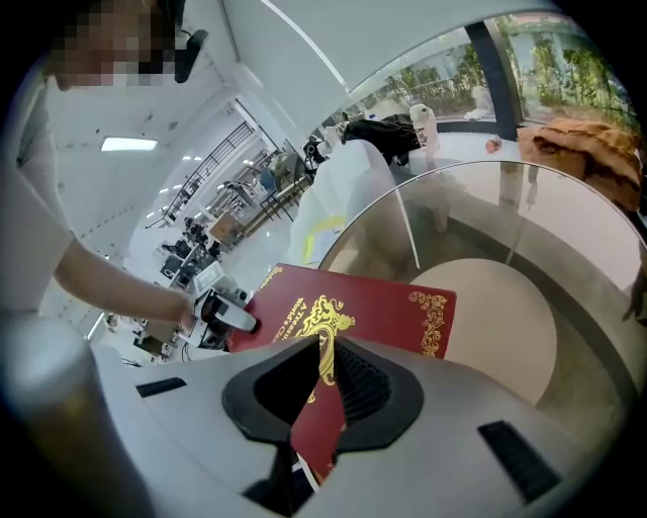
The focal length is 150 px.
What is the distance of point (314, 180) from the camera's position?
980mm

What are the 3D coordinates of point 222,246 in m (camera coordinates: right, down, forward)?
(-2.707, -0.401, 3.532)

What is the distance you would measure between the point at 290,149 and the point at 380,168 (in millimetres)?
2853

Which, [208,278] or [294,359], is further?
[208,278]

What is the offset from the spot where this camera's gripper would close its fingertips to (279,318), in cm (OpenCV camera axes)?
(-5.6, 2.2, 8.5)

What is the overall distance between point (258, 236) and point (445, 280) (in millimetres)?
2915

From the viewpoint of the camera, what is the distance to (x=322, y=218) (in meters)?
1.006

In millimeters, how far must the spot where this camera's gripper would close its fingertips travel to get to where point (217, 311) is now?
200

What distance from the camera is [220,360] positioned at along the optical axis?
6.2 centimetres

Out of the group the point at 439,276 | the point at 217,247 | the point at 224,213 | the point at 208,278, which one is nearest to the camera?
the point at 208,278

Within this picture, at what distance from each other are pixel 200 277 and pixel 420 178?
20.35 inches

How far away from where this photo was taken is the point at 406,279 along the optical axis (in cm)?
41.8

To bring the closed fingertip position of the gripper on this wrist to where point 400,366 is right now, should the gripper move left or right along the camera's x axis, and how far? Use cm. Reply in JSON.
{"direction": "right", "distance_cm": 4.4}

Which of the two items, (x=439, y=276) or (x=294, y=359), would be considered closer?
(x=294, y=359)

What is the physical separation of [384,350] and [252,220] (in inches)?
149.45

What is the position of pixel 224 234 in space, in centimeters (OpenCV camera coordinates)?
(-244.3, -66.0, 324.6)

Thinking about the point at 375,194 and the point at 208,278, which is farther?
the point at 375,194

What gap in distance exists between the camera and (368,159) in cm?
44.6

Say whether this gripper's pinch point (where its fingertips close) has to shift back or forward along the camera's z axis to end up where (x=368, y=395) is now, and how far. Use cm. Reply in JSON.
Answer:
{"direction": "back", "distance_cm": 4.2}

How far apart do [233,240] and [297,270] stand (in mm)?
3928

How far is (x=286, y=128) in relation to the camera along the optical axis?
197.3 centimetres

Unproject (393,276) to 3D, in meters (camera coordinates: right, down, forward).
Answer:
(0.186, 0.042, 0.403)

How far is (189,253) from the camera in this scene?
3285mm

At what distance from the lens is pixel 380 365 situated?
65mm

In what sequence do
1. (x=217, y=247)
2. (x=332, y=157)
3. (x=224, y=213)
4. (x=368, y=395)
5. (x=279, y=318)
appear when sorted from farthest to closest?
(x=217, y=247), (x=224, y=213), (x=332, y=157), (x=279, y=318), (x=368, y=395)

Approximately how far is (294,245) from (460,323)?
995mm

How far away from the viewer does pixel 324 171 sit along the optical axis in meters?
0.858
